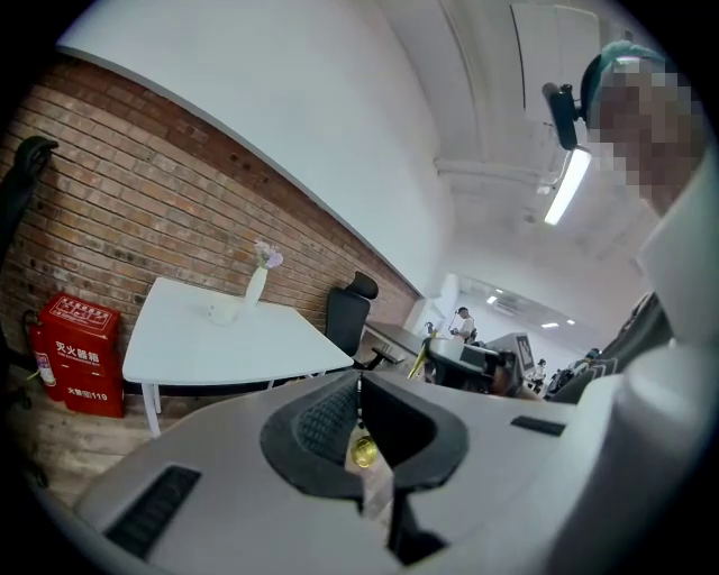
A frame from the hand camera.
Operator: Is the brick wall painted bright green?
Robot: No, it is not.
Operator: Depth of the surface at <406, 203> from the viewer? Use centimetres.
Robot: roughly 153.3 centimeters
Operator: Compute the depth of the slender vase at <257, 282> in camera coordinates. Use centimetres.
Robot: roughly 79.6 centimeters
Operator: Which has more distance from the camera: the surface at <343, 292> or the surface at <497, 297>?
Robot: the surface at <497, 297>
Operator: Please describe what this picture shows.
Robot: The picture is a fisheye view of an office-like room with a dark gripper in the foreground, a white table holding a vase of flowers by a brick wall, a red fire equipment box, office chairs, and several people, one of whom is close to the camera with a blurred face.
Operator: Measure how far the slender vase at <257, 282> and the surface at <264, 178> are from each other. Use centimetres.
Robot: roughly 55.0 centimeters
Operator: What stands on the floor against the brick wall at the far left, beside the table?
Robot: A red box with white Chinese characters stands on the floor beside the table.
